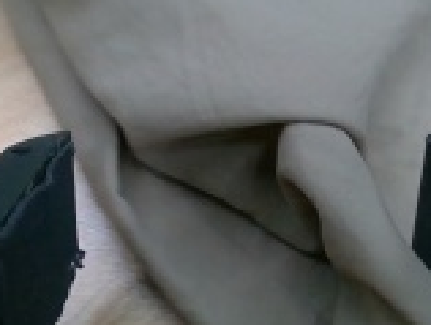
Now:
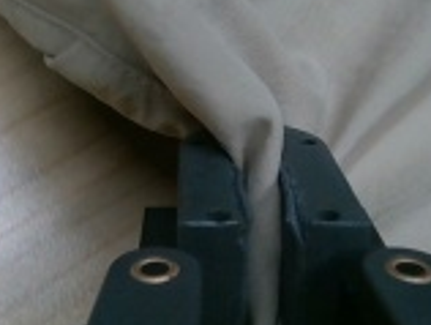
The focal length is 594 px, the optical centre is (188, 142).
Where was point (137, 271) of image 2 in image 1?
on the gripper
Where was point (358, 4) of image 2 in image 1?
out of view
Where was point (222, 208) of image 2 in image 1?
on the gripper
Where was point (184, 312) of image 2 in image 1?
on the gripper
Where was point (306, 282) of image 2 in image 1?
on the gripper
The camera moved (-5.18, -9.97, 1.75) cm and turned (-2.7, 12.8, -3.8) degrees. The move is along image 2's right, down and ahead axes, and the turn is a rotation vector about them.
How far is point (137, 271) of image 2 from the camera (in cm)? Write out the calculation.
Match in image 1: it moves with the camera, so can't triangulate
Estimated depth ≈ 7.2 cm
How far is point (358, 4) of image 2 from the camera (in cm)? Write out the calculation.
Match in image 1: out of view, so can't triangulate
Estimated depth ≈ 17.4 cm
